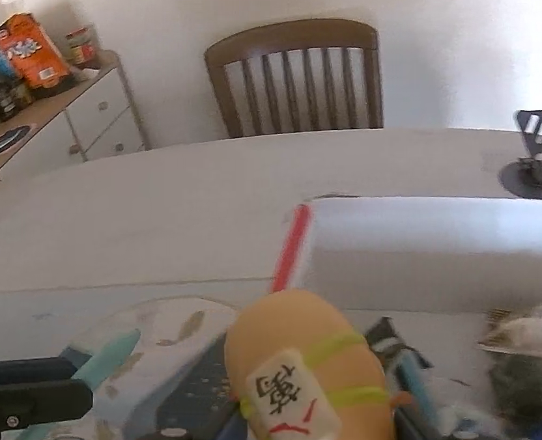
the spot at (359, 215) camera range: 34.0 centimeters.
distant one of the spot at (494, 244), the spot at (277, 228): The spot at (277, 228).
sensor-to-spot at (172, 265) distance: 50.6 centimeters.
